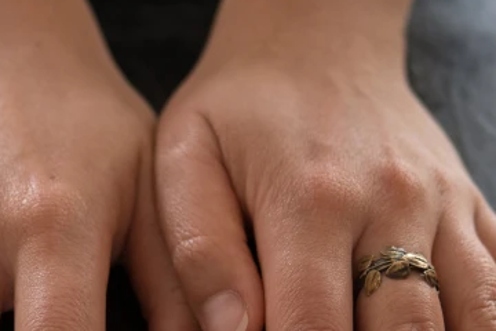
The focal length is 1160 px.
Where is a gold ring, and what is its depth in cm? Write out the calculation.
Pixel: (393, 268)
Endpoints: (356, 271), (433, 266)
Apparent span = √((433 − 356)² + (271 − 266)²) = 77 px
Real span ≈ 2.1 cm
Distance from the camera = focal length × real span / apparent span = 1160 × 2.1 / 77 = 31.6 cm
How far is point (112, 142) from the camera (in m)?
0.344
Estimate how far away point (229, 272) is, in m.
0.313
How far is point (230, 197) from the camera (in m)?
0.331
